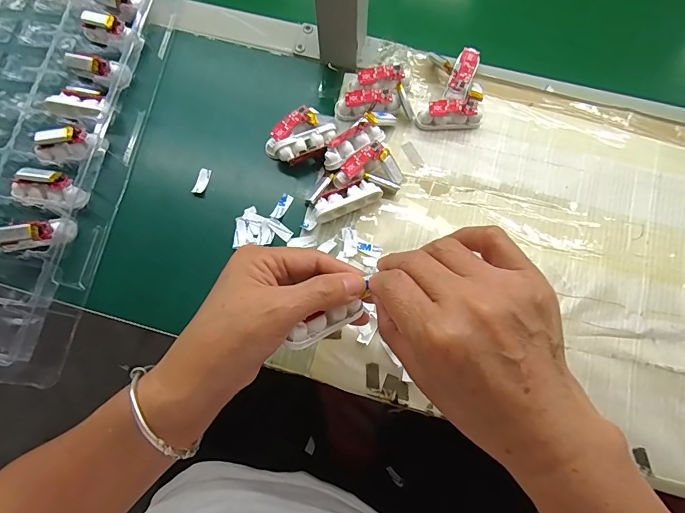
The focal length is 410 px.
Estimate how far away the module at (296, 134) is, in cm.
38.0
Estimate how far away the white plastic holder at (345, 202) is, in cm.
36.3
